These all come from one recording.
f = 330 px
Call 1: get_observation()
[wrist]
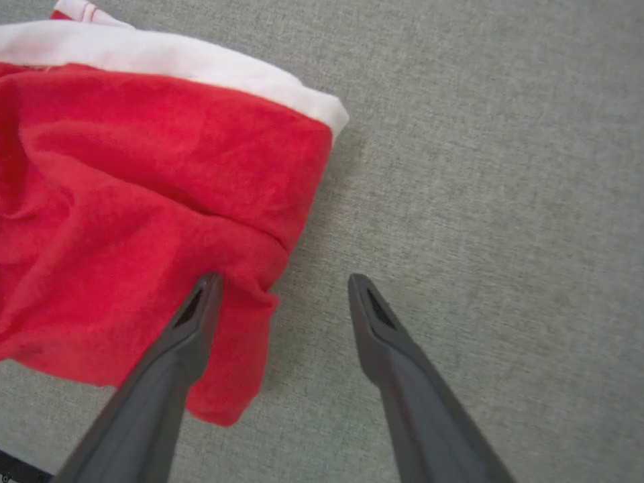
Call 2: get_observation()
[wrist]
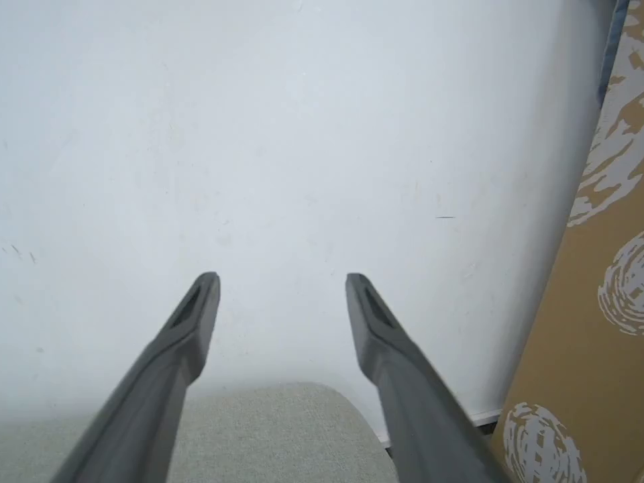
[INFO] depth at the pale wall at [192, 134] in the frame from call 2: 42 centimetres
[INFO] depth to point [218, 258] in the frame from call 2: 50 centimetres
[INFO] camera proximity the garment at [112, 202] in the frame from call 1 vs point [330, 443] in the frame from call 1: the garment at [112, 202] in the frame from call 1
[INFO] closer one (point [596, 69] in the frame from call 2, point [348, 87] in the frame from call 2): point [348, 87] in the frame from call 2
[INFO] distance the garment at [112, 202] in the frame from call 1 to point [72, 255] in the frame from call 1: 3 centimetres
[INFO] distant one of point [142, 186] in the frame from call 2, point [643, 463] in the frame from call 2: point [643, 463] in the frame from call 2
